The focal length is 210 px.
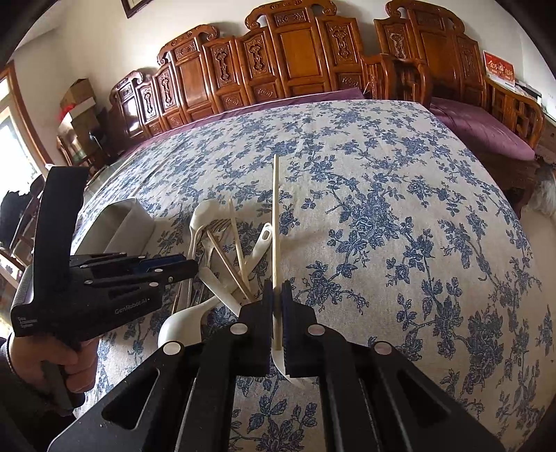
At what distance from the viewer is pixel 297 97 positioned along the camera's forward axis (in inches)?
38.07

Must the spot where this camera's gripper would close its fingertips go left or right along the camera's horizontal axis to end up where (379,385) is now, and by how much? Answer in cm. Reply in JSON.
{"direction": "right", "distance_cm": 3.2}

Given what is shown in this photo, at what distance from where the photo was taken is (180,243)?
0.840ft

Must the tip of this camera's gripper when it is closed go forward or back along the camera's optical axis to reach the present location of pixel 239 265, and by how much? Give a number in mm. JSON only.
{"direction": "forward", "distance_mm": 73}

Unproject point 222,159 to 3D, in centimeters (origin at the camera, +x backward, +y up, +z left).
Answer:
(-38.5, 14.5, 10.3)

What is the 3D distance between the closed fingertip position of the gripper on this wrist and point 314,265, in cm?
6.9

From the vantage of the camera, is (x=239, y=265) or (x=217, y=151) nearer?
(x=239, y=265)

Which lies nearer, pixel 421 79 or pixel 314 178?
pixel 314 178

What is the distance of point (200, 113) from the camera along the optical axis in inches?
47.18

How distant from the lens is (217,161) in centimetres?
38.6

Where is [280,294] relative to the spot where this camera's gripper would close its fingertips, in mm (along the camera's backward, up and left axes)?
(10, 3, -1)

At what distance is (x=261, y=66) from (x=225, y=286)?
125.6cm

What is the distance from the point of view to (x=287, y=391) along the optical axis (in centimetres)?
12.4

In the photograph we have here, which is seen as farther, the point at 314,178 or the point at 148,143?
the point at 148,143

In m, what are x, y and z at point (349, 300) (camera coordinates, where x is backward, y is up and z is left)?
(-0.160, -0.052, -0.059)

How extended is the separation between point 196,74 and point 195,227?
4.537 feet

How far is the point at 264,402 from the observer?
0.121m

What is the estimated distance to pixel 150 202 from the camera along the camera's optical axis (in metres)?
0.358

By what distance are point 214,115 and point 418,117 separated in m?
1.178

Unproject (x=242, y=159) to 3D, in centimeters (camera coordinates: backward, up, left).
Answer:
(-36.2, 13.5, 6.2)

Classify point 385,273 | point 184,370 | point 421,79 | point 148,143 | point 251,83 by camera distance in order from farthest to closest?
point 148,143
point 251,83
point 421,79
point 385,273
point 184,370

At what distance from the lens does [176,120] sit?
1.257m

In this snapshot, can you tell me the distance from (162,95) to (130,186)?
3.956ft

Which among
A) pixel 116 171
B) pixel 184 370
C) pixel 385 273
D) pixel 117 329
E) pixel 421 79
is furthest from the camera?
pixel 116 171

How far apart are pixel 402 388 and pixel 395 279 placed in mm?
131

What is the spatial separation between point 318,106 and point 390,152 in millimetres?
303

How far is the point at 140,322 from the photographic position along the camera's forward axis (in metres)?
0.188
